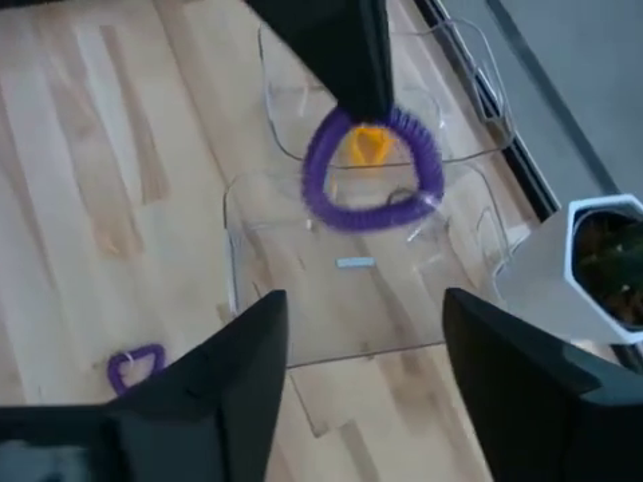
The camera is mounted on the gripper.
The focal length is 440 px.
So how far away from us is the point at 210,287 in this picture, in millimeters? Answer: I'd say 447 mm.
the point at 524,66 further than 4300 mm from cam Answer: Nope.
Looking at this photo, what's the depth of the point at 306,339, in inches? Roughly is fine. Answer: Estimated at 18 in.
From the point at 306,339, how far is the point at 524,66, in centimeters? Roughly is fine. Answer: About 188 cm apart.
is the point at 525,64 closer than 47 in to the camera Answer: Nope.
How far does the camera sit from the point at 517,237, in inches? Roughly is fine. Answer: 21 in or so.
